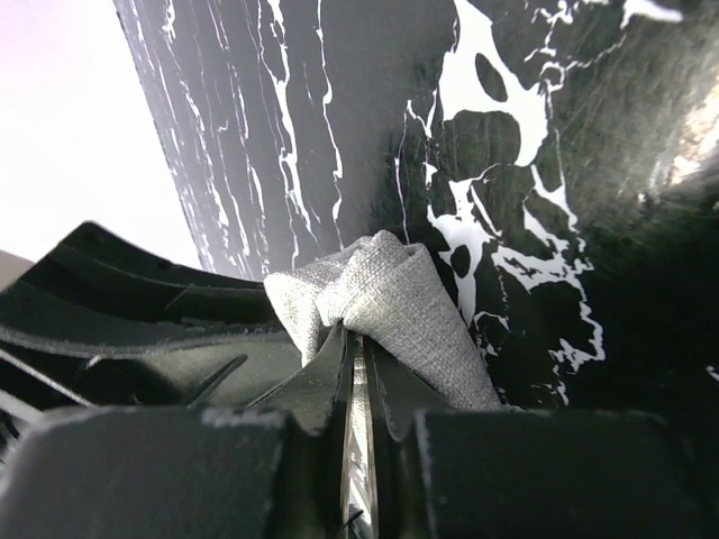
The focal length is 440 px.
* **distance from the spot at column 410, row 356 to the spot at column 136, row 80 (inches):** 21.7
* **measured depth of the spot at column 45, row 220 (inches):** 22.1
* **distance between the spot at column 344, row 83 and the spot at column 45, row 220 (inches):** 23.5
